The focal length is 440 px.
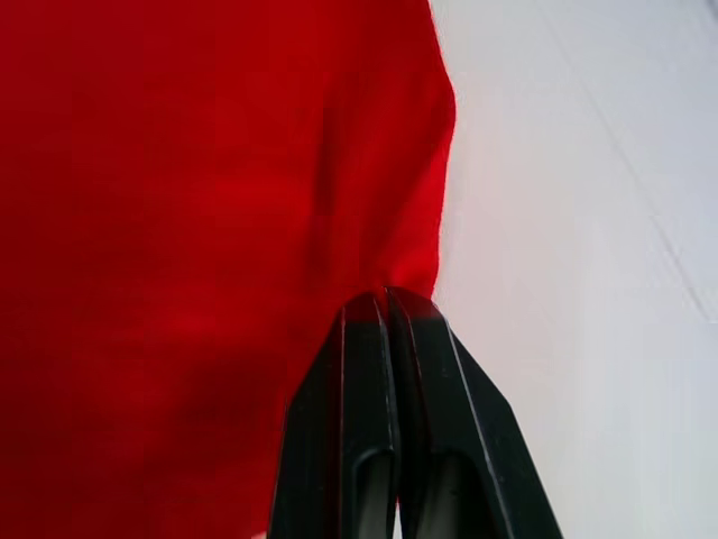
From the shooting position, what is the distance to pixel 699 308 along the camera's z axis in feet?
0.695

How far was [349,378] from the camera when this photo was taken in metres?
0.063

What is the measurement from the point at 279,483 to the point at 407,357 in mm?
26

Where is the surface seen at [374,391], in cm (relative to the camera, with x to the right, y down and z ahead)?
(0.2, 1.8, 6.2)

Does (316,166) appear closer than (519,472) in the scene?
No

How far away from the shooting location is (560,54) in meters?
0.245

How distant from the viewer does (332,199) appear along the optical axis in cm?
13.3

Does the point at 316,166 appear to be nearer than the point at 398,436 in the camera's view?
No

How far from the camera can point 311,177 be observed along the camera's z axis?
0.137 m

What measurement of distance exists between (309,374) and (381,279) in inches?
1.69

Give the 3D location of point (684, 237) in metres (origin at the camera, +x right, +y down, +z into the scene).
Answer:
(0.171, -0.015, 0.228)

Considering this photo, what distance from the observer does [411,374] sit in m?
0.065

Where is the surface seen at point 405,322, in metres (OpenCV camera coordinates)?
(0.008, 0.009, 0.073)

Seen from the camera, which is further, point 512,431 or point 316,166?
point 316,166

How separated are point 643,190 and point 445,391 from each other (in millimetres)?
224

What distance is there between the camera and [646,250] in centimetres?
21.2

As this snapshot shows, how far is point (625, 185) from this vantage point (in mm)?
223

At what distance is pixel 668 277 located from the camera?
0.211m
